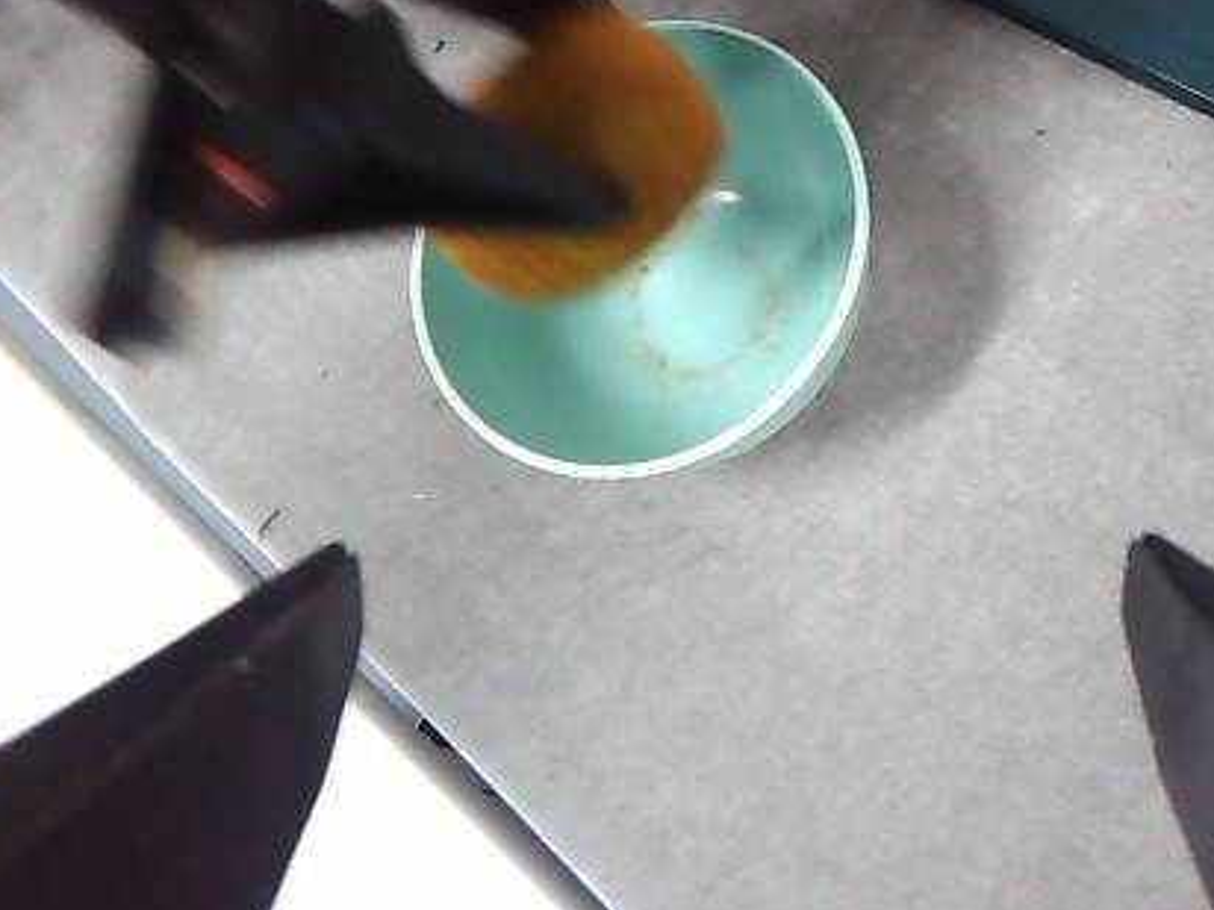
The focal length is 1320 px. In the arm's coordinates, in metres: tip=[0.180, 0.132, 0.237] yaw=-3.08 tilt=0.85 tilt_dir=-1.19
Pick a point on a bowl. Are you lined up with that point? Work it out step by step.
Bowl: pixel (749, 360)
Where the gripper would land if lowered vertically: (1046, 755)
Error right in the picture ≈ -0.069 m
Error up in the picture ≈ 0.101 m
Picture right, in the arm's axes = (cos(yaw), sin(yaw)) = (cos(-3.08), sin(-3.08)) = (-0.998, -0.062)
Picture up, in the arm's axes = (-sin(yaw), cos(yaw)) = (0.062, -0.998)
Move = error right × picture right + error up × picture up = -0.069 × (-0.998, -0.062) + 0.101 × (0.062, -0.998) = (0.075, -0.097) m
Target = tip + move = (0.180, 0.132) + (0.075, -0.097) = (0.255, 0.035) m
Distance to move = √(0.075² + (-0.097)²) = 0.123 m
Lined up (within 0.02 m)? 0.123 ≥ 0.02, so no
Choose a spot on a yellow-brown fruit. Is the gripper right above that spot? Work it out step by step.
Yellow-brown fruit: pixel (579, 151)
Where the gripper would land if lowered vertically: (1046, 755)
Error right in the picture ≈ -0.066 m
Error up in the picture ≈ 0.104 m
Picture right, in the arm's axes = (cos(yaw), sin(yaw)) = (cos(-3.08), sin(-3.08)) = (-0.998, -0.062)
Picture up, in the arm's axes = (-sin(yaw), cos(yaw)) = (0.062, -0.998)
Move = error right × picture right + error up × picture up = -0.066 × (-0.998, -0.062) + 0.104 × (0.062, -0.998) = (0.072, -0.100) m
Target = tip + move = (0.180, 0.132) + (0.072, -0.100) = (0.252, 0.032) m
Distance to move = √(0.072² + (-0.100)²) = 0.123 m
Lined up (within 0.02 m)? 0.123 ≥ 0.02, so no
